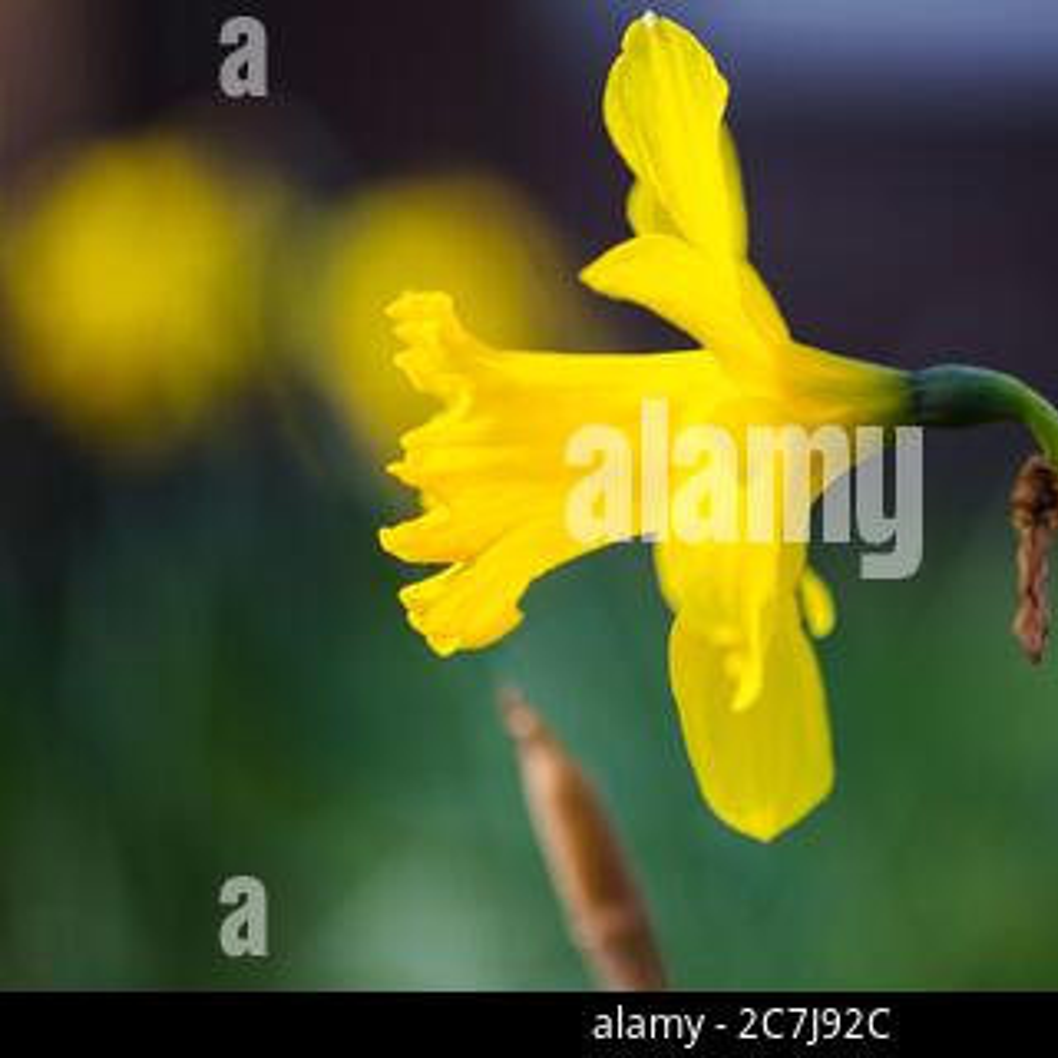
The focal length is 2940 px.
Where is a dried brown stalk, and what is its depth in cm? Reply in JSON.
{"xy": [583, 857], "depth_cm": 32.4}
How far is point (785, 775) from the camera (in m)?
0.335
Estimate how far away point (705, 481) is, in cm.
33.1
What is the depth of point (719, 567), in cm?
32.5
